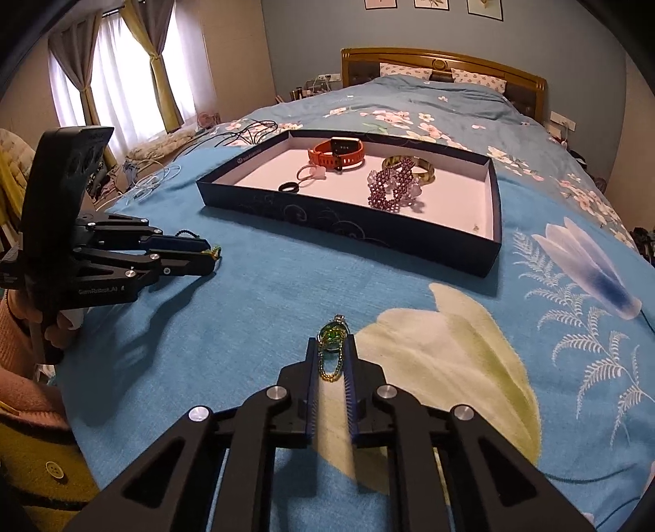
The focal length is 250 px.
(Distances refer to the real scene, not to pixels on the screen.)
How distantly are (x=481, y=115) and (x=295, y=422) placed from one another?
65.07 inches

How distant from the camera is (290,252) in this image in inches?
7.38

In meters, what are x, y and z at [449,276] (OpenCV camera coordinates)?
(0.081, -0.005, 0.156)

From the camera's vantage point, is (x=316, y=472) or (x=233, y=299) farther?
(x=233, y=299)

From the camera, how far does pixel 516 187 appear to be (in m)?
0.227

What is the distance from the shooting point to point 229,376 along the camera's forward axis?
125 millimetres

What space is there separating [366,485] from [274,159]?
0.373 meters

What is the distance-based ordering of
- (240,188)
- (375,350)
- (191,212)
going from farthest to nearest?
(191,212), (240,188), (375,350)

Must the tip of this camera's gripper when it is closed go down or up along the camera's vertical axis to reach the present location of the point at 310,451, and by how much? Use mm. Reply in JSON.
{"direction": "down", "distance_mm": 41}

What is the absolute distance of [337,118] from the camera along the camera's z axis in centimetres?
61.1

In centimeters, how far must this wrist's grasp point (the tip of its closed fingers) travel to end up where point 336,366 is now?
0.8

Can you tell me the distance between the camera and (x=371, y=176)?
0.796 ft

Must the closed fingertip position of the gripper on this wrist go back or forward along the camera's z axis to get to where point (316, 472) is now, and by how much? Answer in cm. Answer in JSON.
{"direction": "back", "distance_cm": 4.0}

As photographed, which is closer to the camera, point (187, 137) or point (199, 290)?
point (199, 290)

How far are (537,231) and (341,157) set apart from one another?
0.748 ft

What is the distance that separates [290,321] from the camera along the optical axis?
14.7 cm

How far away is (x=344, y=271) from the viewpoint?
0.169 m

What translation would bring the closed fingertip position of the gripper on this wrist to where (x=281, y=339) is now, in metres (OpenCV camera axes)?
(-0.028, -0.005, 0.009)

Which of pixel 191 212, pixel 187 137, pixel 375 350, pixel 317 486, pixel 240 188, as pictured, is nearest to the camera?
pixel 317 486

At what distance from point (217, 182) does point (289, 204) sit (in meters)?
0.136

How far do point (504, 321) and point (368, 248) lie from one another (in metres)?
0.109

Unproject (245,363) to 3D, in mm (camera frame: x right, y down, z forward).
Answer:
(-46, 45, 130)

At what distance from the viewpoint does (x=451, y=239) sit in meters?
0.145

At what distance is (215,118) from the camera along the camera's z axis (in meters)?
1.934

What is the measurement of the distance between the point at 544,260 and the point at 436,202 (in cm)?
11.7

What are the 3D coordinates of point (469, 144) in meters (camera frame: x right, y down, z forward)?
(0.439, -0.436, 0.608)

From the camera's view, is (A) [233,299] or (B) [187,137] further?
(B) [187,137]
